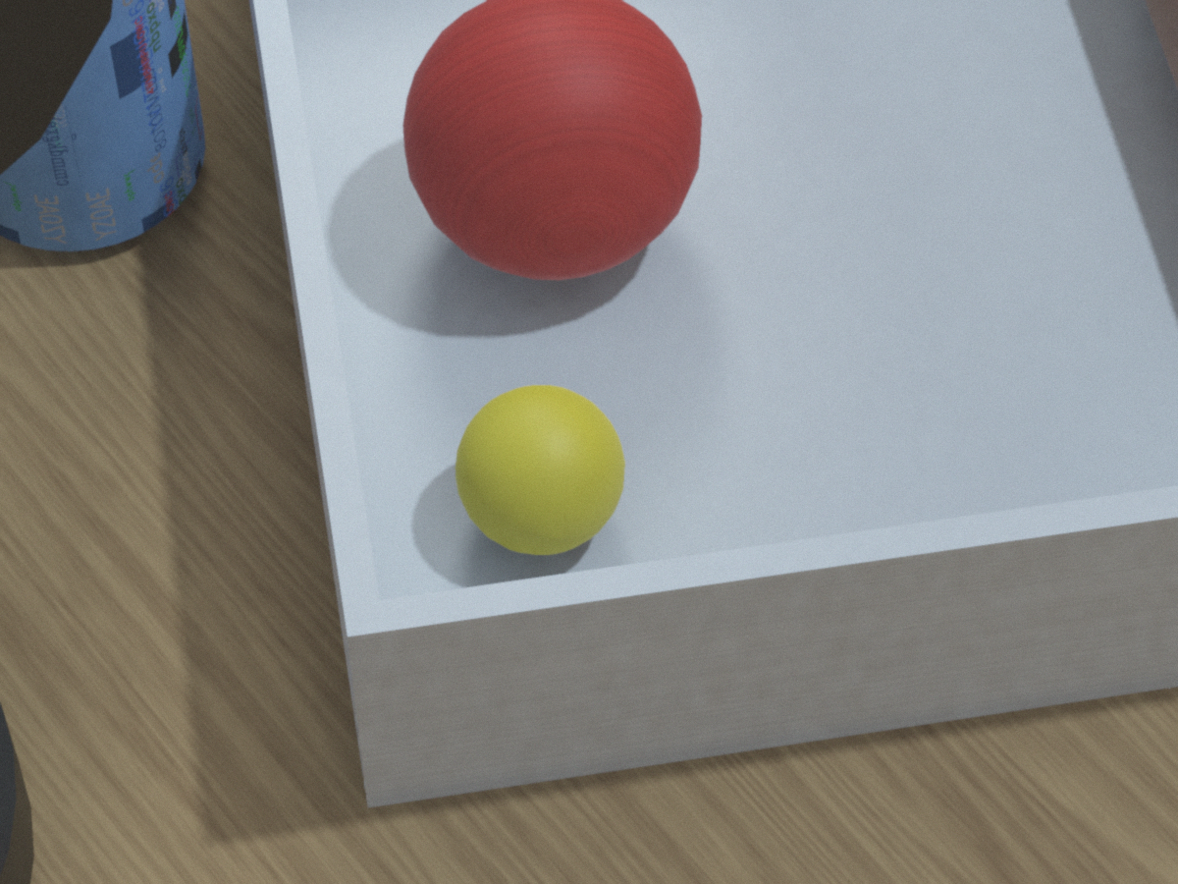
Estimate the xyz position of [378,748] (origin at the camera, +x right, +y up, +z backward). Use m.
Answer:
(-0.046, -0.067, -0.691)

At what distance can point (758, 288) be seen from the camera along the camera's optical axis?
0.792 m

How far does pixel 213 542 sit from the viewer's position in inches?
29.62

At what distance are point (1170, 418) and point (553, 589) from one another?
0.626 ft

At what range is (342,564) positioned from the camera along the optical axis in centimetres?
66.0

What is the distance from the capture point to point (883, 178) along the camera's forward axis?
812 millimetres

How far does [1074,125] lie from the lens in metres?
0.823

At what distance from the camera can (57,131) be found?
756 millimetres

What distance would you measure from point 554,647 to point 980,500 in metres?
0.137

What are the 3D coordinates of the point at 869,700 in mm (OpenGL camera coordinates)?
(63, -58, -711)

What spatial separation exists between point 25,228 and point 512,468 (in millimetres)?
155

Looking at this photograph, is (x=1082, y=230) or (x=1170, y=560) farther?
(x=1082, y=230)

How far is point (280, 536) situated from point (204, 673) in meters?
0.041

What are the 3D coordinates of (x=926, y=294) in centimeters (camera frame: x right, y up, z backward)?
(8.5, 3.7, -79.1)

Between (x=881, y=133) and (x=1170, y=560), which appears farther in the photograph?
(x=881, y=133)

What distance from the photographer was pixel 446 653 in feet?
2.174

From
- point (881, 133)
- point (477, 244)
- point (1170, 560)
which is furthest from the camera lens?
point (881, 133)

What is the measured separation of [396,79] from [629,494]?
14.5 centimetres

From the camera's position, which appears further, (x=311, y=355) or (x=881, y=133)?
(x=881, y=133)

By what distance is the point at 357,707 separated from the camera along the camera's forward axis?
0.675m

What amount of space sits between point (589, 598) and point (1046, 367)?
0.572ft

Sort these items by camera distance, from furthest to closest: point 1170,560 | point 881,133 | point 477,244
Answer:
point 881,133 → point 477,244 → point 1170,560

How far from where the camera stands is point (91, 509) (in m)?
0.758
